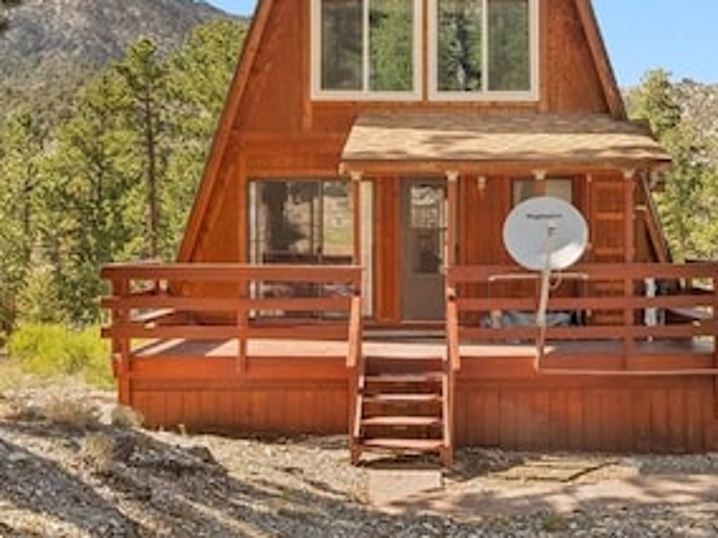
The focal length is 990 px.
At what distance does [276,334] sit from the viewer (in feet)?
42.8

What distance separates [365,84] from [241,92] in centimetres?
190

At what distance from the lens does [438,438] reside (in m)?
11.1

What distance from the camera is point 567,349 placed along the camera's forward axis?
11690mm

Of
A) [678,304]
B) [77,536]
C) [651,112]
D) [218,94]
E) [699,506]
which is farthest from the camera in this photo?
[651,112]

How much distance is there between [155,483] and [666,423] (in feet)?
19.7

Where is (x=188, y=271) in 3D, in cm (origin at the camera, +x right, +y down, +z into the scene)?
(-204, 2, 1225)

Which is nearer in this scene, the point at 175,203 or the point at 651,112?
the point at 175,203

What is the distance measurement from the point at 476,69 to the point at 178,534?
1010 cm

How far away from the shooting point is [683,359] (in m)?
11.1

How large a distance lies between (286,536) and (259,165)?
28.4 ft

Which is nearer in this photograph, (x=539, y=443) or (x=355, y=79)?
(x=539, y=443)

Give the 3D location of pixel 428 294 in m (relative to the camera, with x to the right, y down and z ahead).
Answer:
(1.08, 0.37, 15.03)

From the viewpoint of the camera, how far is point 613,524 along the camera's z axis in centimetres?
796

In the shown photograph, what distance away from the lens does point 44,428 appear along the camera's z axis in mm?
8760

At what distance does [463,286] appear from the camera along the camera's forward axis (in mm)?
14408

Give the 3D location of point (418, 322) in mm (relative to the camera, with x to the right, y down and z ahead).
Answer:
(908, 782, 14818)

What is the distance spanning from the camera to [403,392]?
1142 cm

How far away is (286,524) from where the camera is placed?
7.88 m

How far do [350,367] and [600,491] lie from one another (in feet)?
10.7

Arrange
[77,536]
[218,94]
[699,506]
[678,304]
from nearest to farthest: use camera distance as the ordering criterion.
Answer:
[77,536] < [699,506] < [678,304] < [218,94]

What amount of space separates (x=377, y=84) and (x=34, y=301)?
20735 millimetres

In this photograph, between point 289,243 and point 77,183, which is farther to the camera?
point 77,183
